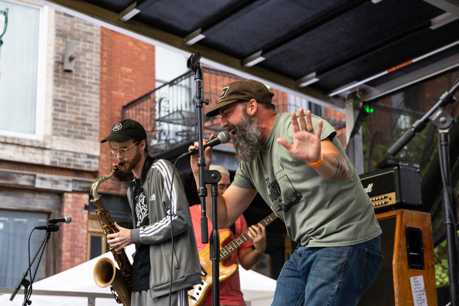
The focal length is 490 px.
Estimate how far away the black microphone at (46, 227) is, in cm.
413.3
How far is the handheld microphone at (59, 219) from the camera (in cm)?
421.5
